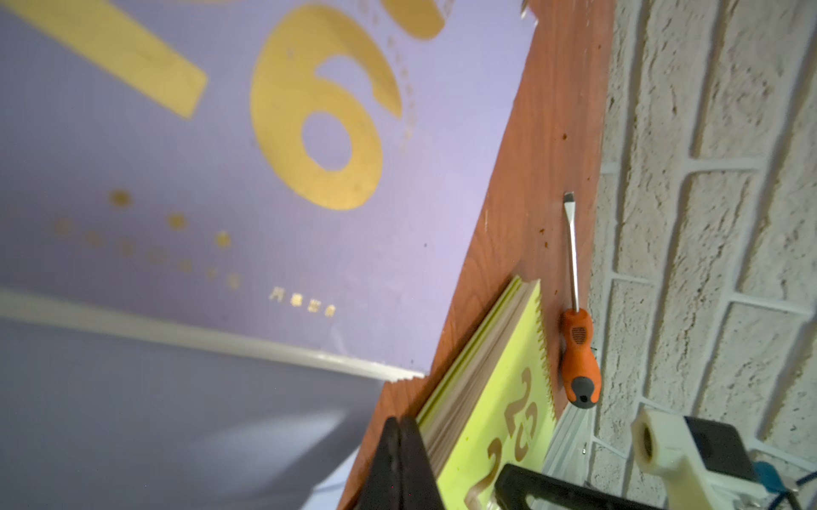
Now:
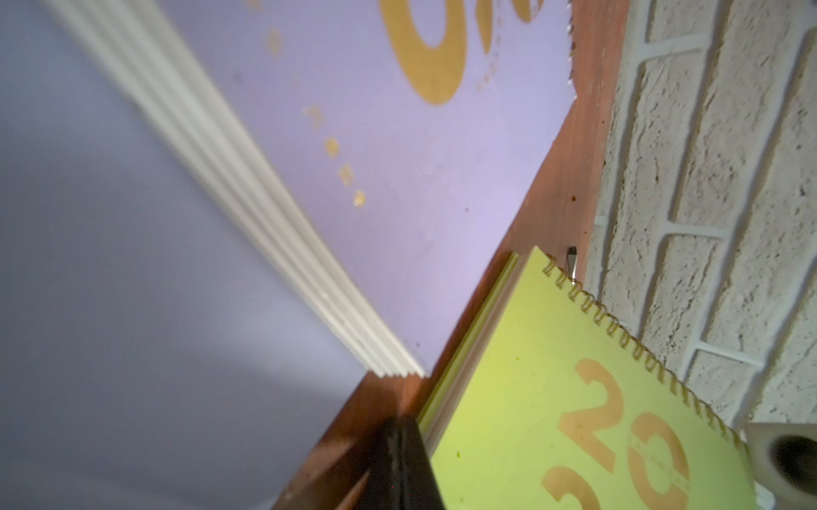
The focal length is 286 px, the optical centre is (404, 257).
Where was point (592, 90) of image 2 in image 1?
[577, 4]
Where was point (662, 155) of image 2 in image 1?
[679, 81]
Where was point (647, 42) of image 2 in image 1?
out of view
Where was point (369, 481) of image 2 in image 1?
on the gripper
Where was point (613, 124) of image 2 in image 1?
[620, 54]
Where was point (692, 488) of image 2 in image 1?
hidden
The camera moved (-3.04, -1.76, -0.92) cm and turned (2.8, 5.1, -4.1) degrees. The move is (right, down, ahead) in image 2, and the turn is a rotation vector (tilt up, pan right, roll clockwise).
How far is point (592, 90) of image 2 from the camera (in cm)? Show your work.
Same point in image 1: (577, 4)
Lens distortion: small, but non-square pixels can throw off triangulation
Estimated depth ≈ 18.6 cm
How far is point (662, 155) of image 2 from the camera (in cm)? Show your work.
Same point in image 1: (679, 81)
Lens distortion: small, but non-square pixels can throw off triangulation
Estimated depth ≈ 26.6 cm
